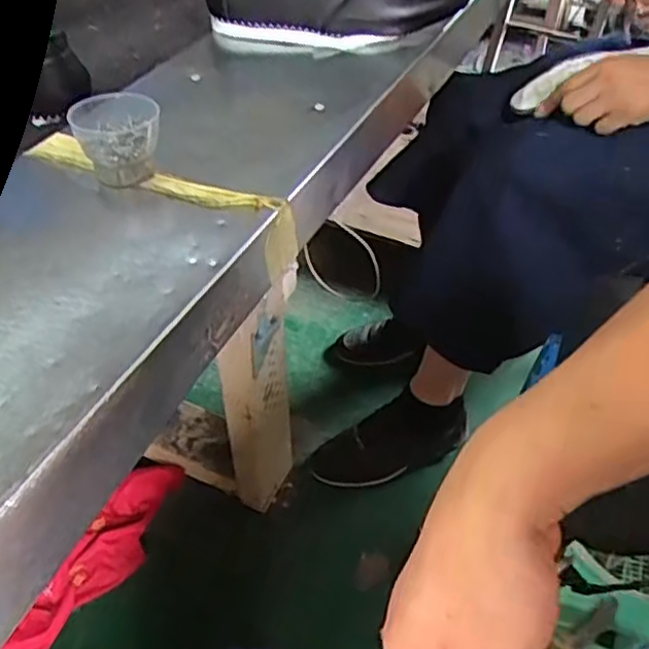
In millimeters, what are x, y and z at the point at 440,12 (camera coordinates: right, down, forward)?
(120, -323, 709)

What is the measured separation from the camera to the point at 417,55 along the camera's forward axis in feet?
2.43

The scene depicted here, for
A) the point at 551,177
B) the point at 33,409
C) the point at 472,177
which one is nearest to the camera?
the point at 33,409

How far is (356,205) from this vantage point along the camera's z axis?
1.43 m

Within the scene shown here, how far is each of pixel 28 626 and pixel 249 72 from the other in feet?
2.61

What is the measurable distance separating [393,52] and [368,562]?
697mm

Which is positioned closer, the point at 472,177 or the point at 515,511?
the point at 515,511

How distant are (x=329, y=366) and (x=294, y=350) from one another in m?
0.08

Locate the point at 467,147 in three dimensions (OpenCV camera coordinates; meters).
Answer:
(0.194, -0.240, 0.930)

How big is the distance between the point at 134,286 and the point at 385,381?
0.88 m

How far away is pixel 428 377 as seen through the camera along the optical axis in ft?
3.40

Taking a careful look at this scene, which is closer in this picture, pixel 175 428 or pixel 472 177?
pixel 472 177

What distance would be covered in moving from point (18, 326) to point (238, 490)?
67.9 cm

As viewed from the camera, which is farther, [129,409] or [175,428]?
[175,428]

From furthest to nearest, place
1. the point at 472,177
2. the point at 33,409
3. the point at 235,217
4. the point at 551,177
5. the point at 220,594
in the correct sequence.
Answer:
the point at 220,594 > the point at 472,177 > the point at 551,177 > the point at 235,217 > the point at 33,409

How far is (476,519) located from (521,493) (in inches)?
0.82

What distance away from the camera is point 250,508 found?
1082 millimetres

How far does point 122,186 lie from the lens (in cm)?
51.6

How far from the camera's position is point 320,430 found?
1208 mm

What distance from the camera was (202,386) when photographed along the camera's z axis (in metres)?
1.28

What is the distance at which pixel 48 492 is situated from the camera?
0.34 m

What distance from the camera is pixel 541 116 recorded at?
85.6cm

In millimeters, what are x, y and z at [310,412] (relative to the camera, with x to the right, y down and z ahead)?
(-25, 159, 1234)
